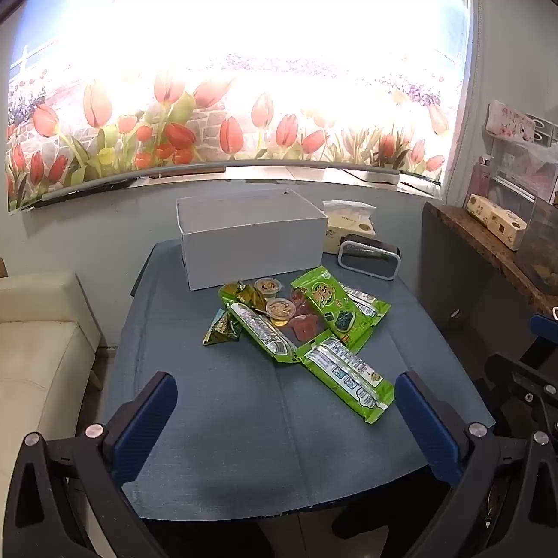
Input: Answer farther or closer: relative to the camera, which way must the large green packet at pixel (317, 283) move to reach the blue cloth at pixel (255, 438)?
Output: closer
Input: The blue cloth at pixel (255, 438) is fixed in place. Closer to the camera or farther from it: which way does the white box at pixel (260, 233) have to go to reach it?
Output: closer
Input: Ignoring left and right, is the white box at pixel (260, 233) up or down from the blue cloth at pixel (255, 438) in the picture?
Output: up
